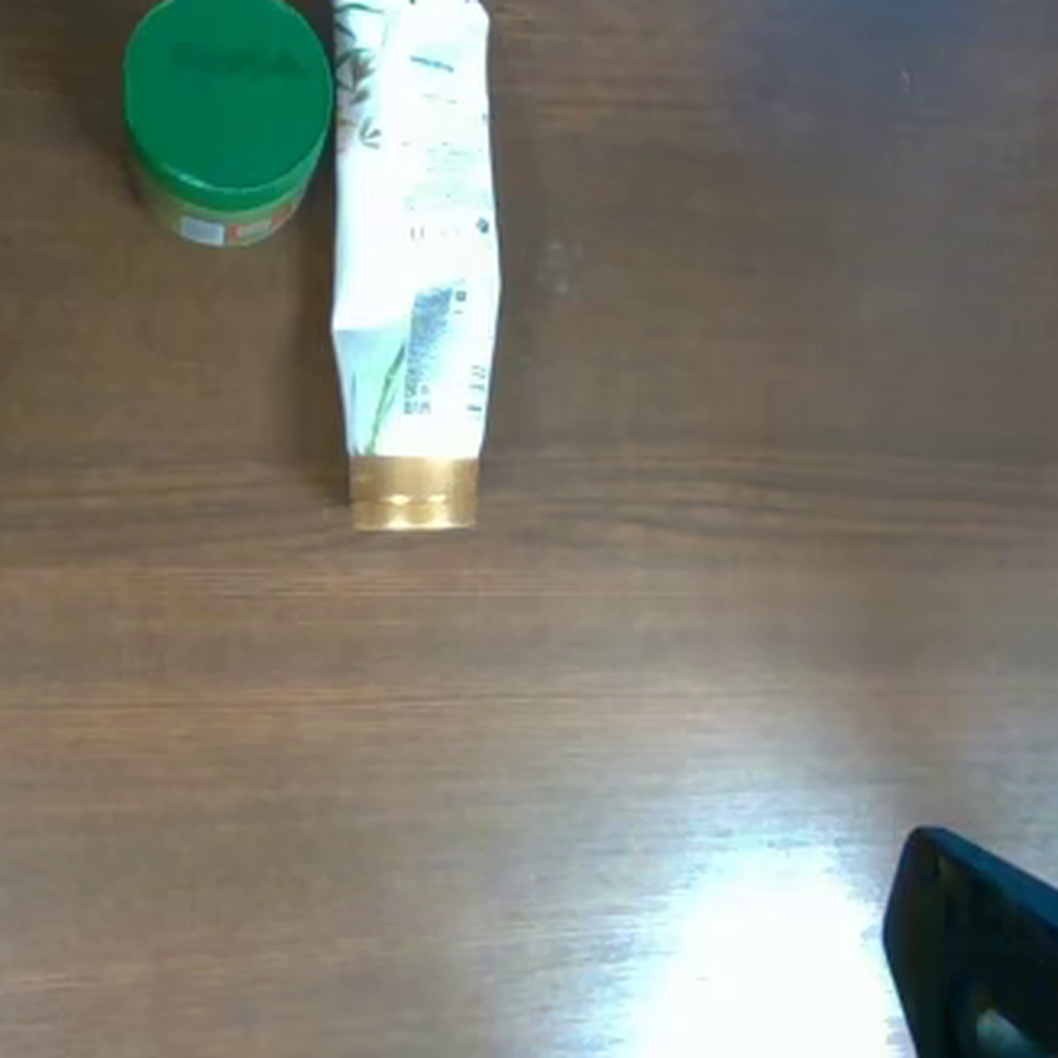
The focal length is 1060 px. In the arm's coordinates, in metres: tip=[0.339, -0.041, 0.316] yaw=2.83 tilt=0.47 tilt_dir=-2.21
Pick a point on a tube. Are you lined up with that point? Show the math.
Tube: at (415, 296)
Where the gripper would land: (240, 598)
Offset right in the image ≈ 0.061 m
Offset up in the image ≈ 0.114 m
Image right, in the arm's axes = (cos(yaw), sin(yaw)) = (cos(2.83), sin(2.83)) = (-0.952, 0.307)
Image up, in the arm's axes = (-sin(yaw), cos(yaw)) = (-0.307, -0.952)
Move = offset right × image right + offset up × image up = 0.061 × (-0.952, 0.307) + 0.114 × (-0.307, -0.952) = (-0.093, -0.090) m
Target = tip + move = (0.339, -0.041) + (-0.093, -0.090) = (0.246, -0.131) m
Distance to move = √((-0.093)² + (-0.090)²) = 0.129 m
Lined up (within 0.02 m)? 0.129 ≥ 0.02, so no
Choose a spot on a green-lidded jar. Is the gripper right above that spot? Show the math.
Green-lidded jar: at (228, 69)
Where the gripper would land: (240, 598)
Offset right in the image ≈ -0.010 m
Offset up in the image ≈ 0.173 m
Image right, in the arm's axes = (cos(yaw), sin(yaw)) = (cos(2.83), sin(2.83)) = (-0.952, 0.307)
Image up, in the arm's axes = (-sin(yaw), cos(yaw)) = (-0.307, -0.952)
Move = offset right × image right + offset up × image up = -0.010 × (-0.952, 0.307) + 0.173 × (-0.307, -0.952) = (-0.044, -0.168) m
Target = tip + move = (0.339, -0.041) + (-0.044, -0.168) = (0.295, -0.209) m
Distance to move = √((-0.044)² + (-0.168)²) = 0.174 m
Lined up (within 0.02 m)? 0.174 ≥ 0.02, so no
